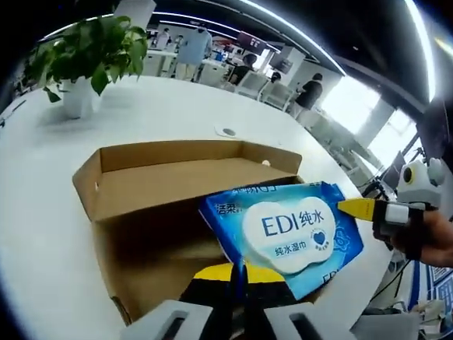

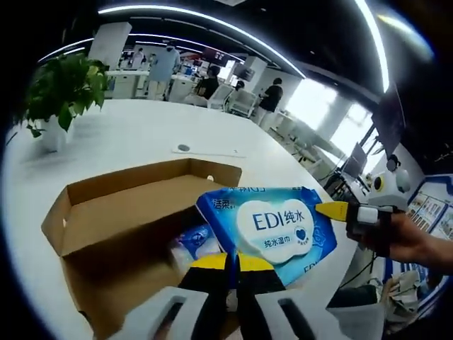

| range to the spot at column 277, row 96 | 2.747 m |
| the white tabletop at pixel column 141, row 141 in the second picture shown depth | 0.393 m |
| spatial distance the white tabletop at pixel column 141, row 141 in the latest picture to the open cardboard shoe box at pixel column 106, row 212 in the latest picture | 0.314 m |
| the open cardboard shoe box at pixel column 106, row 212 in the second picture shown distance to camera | 0.155 m |
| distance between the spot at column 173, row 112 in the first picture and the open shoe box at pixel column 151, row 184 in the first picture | 0.361 m |
